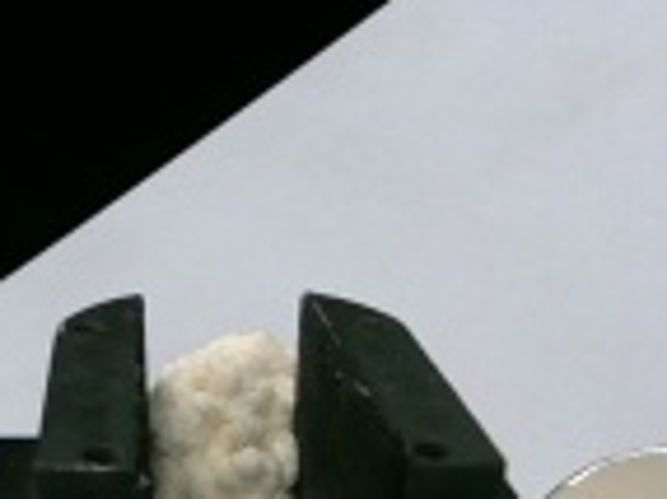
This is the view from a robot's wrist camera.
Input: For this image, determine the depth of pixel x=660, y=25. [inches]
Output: 17.8 in
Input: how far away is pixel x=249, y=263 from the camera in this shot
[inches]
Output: 16.7 in
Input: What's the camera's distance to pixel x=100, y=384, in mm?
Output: 86 mm
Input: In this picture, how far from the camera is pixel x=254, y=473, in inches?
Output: 3.6 in
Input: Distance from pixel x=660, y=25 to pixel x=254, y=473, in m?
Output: 0.401 m
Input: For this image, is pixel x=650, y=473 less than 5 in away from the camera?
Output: Nope
